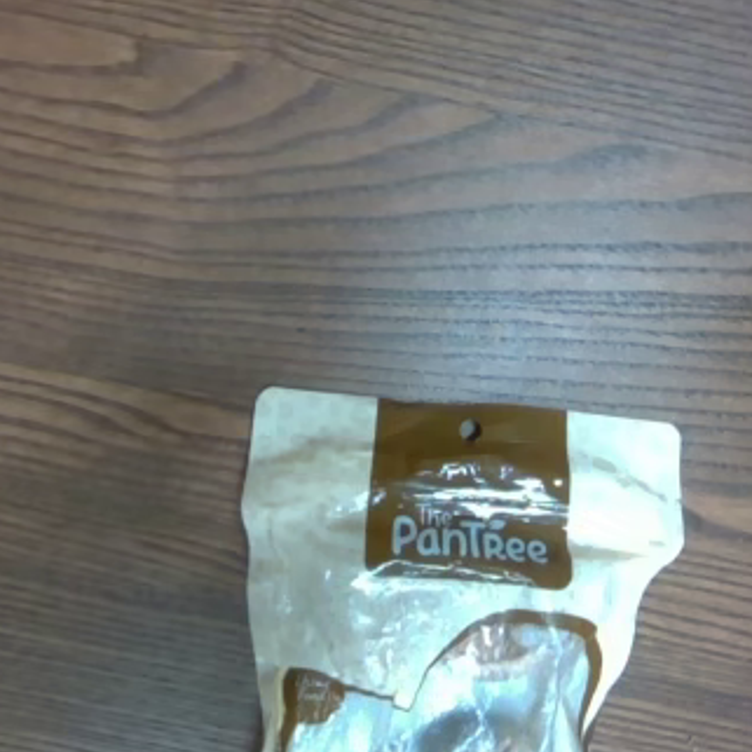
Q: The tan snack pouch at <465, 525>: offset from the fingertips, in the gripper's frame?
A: right 3.3 cm; down 7.8 cm; forward 14.6 cm
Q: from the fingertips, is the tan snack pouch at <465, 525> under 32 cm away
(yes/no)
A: yes
